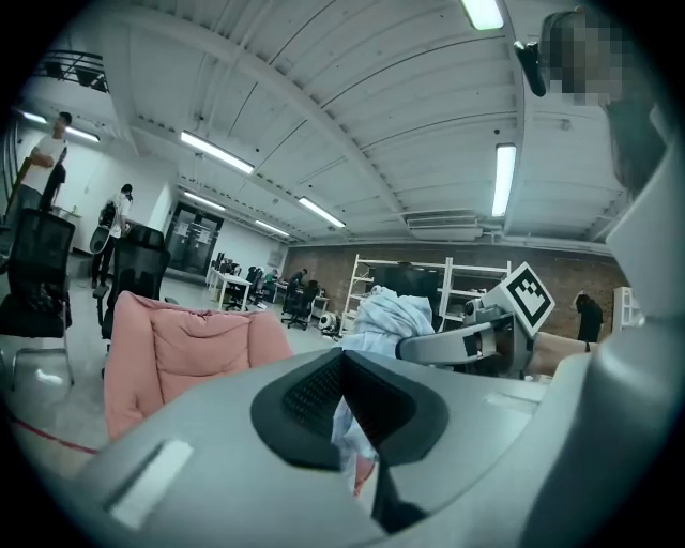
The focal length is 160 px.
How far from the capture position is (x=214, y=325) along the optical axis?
0.500 meters

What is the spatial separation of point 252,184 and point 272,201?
734mm

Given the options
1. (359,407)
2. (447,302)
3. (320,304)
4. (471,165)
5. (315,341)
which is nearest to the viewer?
(359,407)

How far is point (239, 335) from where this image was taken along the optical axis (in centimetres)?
57.6

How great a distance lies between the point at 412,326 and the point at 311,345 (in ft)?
9.695

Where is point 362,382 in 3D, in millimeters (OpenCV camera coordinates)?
(12, 63, 83)

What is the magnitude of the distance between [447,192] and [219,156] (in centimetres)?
360.8

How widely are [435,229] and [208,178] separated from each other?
17.668 ft

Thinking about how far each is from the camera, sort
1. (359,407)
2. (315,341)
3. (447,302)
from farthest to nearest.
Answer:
1. (315,341)
2. (447,302)
3. (359,407)

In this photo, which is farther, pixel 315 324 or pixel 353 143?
pixel 315 324

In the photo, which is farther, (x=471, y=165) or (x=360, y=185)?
(x=360, y=185)

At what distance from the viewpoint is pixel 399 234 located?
406.3 centimetres

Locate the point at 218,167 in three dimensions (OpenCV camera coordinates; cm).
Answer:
(-261.1, -224.6, 257.6)

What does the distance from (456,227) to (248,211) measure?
212.71 inches

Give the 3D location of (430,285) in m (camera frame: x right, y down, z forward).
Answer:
(1.588, 0.219, 2.676)

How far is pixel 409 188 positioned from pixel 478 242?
188.4 cm

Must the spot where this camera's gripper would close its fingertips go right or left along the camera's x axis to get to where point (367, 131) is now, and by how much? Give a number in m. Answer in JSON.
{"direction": "right", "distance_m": 0.309}

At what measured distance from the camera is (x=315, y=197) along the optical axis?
134.22 inches

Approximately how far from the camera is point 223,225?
437.0 cm

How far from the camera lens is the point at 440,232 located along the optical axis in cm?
304.9

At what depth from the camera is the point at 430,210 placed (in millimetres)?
2701

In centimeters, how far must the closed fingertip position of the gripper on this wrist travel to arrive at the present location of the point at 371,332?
5.9

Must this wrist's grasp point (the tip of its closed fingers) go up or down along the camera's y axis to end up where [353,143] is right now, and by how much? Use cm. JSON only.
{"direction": "up", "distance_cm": 178.0}

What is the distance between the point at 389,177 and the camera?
2.333 meters

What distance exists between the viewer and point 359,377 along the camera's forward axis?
0.085 m

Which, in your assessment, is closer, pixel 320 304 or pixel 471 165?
pixel 471 165

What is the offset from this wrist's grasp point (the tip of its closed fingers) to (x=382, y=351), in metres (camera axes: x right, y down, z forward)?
(0.032, 0.024, 0.037)
